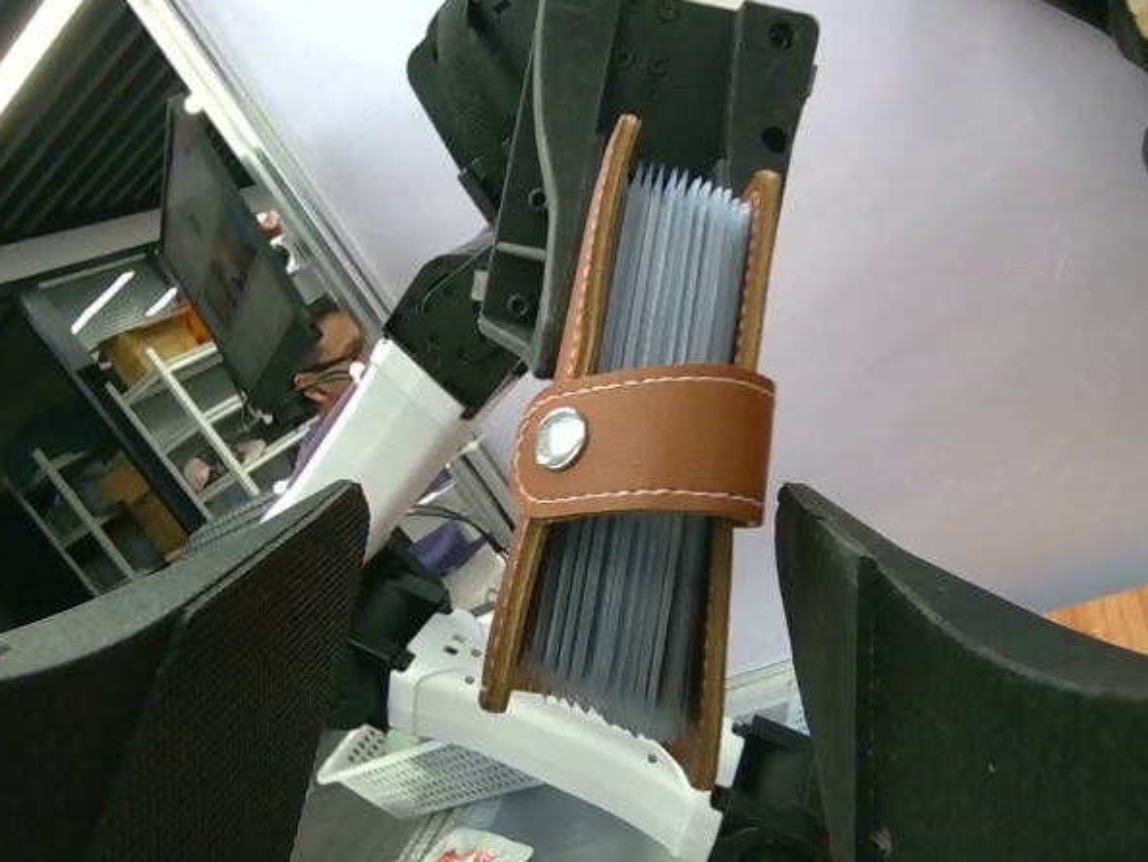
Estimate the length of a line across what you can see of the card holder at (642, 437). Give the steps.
Real span ~ 4.0 cm
Opposite edges: (521, 425), (768, 471)
Span in the image = sqrt((768 - 521)**2 + (471 - 425)**2) = 251 px
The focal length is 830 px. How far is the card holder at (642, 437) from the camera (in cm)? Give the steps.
Distance = focal length * real span / span in the image = 830 * 4.0 / 251 = 13.2 cm
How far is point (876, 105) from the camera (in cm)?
58.0
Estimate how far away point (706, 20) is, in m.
0.23
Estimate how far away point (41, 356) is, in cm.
431.3
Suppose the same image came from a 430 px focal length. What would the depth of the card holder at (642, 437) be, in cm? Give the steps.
Distance = focal length * real span / span in the image = 430 * 4.0 / 251 = 6.9 cm
